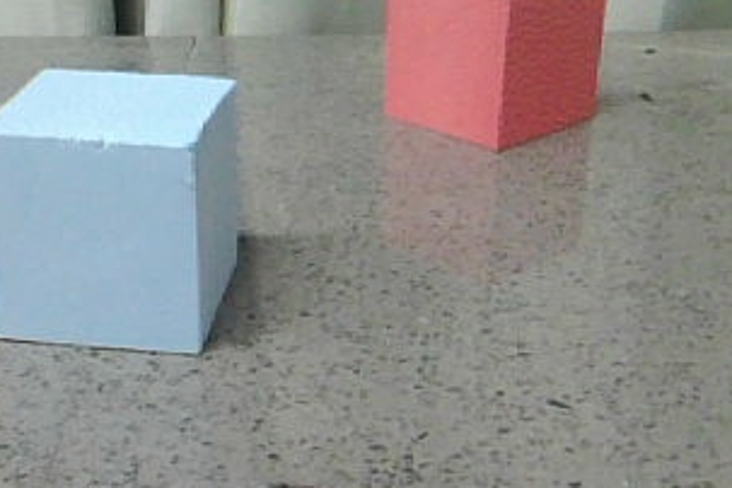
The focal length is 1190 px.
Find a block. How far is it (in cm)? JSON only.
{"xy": [107, 172], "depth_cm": 30.5}
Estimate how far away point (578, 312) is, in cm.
34.0
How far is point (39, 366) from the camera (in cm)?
32.1
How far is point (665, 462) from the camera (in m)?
0.275
